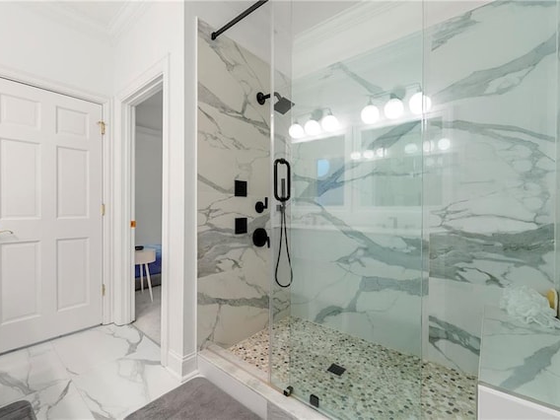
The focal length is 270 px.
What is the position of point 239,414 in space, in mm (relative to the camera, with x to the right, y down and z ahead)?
(-208, 1031, 1362)

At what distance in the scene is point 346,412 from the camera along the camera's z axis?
1.31 meters

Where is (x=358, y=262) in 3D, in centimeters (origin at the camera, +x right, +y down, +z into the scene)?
(58, 39, 203)

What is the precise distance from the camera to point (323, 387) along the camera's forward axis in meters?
1.44

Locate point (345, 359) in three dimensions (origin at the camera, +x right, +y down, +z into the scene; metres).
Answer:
(0.41, 0.95, 1.74)

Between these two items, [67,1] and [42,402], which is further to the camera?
[67,1]

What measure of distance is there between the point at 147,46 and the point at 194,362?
91.6 inches

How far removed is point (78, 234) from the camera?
229cm

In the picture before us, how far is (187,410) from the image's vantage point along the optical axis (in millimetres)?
1368

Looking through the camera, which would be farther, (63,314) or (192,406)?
(63,314)

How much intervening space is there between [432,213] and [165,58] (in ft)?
6.98

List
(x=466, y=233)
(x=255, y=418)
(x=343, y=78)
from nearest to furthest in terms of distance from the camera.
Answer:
(x=255, y=418) → (x=466, y=233) → (x=343, y=78)

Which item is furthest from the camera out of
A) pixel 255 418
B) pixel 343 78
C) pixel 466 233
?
pixel 343 78

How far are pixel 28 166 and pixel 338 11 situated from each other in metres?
2.74

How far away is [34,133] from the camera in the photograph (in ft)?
6.77

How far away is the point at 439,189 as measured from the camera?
73.5 inches

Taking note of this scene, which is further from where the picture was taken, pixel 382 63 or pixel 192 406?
pixel 382 63

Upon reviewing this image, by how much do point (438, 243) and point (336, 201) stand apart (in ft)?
2.41

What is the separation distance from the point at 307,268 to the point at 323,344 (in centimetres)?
56

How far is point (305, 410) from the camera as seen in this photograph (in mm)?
1310

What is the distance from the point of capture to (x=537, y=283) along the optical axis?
1608mm

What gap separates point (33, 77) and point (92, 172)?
0.80 m

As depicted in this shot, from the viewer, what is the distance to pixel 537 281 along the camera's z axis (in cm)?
161
